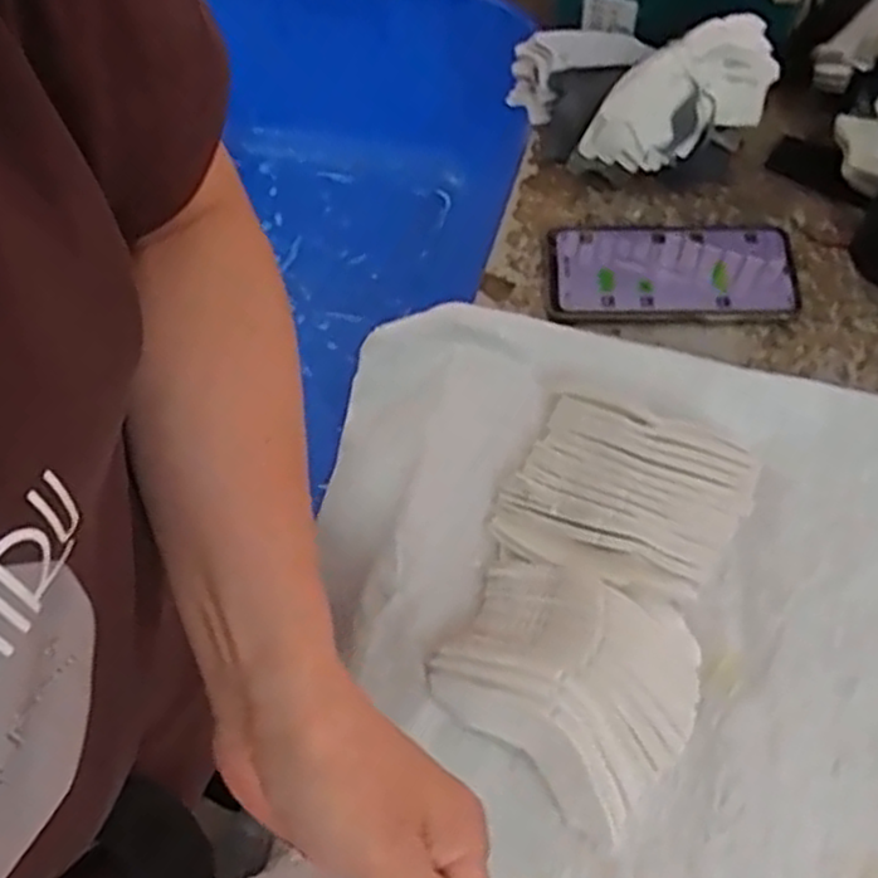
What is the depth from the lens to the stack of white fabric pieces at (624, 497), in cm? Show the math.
Opposite edges: (517, 467), (736, 529)
True size parallel to the image plane ≈ 12.7 cm
Apparent size = √((736 − 517)² + (529 − 467)²) = 228 px
Focal length ≈ 890 px
Distance = focal length × true size ÷ apparent size = 890 × 12.7 ÷ 228 = 49.6 cm
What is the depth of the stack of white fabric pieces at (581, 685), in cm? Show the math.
Opposite edges: (468, 622), (675, 760)
True size parallel to the image plane ≈ 12.9 cm
Apparent size = √((675 − 468)² + (760 − 622)²) = 249 px
Distance = focal length × true size ÷ apparent size = 890 × 12.9 ÷ 249 = 46.1 cm
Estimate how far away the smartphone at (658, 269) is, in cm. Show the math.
Opposite edges: (548, 276), (796, 272)
True size parallel to the image plane ≈ 16.5 cm
Apparent size = √((796 − 548)² + (276 − 272)²) = 248 px
Distance = focal length × true size ÷ apparent size = 890 × 16.5 ÷ 248 = 59.2 cm
